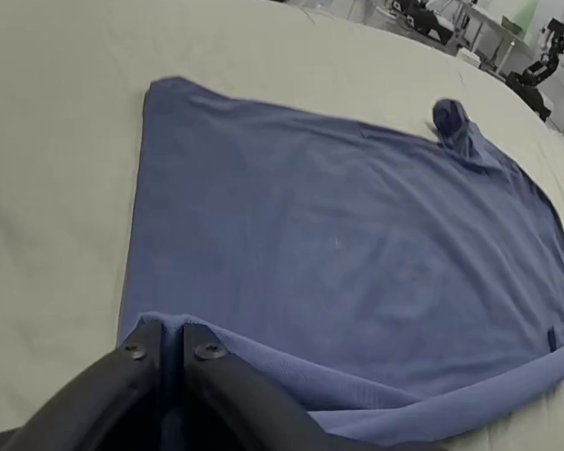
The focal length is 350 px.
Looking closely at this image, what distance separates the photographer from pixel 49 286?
0.624 ft

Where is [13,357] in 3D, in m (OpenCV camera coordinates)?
(-0.150, 0.087, 0.154)

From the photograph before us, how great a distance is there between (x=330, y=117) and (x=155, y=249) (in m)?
0.302

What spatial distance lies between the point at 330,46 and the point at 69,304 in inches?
27.39

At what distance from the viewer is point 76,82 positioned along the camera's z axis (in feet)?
1.079

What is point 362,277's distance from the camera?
301mm

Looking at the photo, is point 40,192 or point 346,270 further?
point 346,270

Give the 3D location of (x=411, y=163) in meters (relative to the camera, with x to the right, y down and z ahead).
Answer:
(0.174, -0.075, 0.444)

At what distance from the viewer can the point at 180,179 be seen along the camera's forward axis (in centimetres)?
28.9

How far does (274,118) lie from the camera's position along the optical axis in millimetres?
397

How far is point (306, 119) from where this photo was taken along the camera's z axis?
1.371 feet

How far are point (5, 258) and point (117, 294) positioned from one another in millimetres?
86

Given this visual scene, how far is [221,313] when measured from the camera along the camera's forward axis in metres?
0.232

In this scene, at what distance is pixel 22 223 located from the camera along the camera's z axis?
0.204 m

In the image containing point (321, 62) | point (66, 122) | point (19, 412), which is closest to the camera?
point (19, 412)

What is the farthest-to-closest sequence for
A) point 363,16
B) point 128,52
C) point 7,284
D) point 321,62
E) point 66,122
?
1. point 363,16
2. point 321,62
3. point 128,52
4. point 66,122
5. point 7,284

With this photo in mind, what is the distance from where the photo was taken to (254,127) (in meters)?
0.372

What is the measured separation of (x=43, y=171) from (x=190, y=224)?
136 millimetres

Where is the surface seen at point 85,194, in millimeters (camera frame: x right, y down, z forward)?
(-156, -23, 245)

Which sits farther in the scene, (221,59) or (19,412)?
(221,59)

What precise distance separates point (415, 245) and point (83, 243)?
0.312m

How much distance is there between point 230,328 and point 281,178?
0.162m
